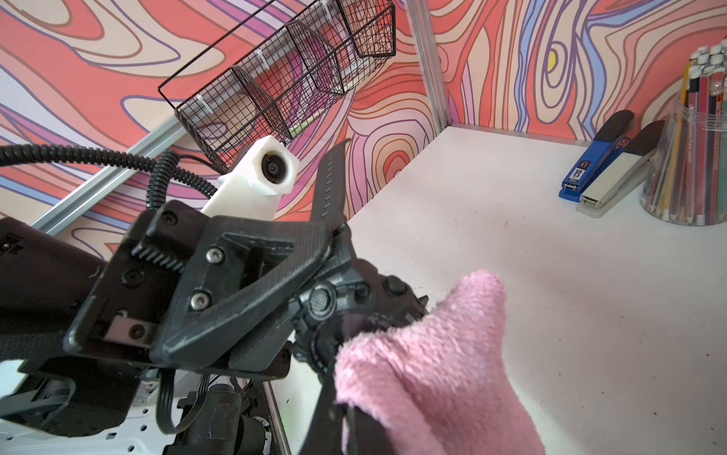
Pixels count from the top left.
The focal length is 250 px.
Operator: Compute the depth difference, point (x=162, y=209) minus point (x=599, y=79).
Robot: That's about -301 mm.
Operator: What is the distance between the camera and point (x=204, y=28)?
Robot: That's 427 mm.
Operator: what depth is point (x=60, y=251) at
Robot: Approximately 147 mm.
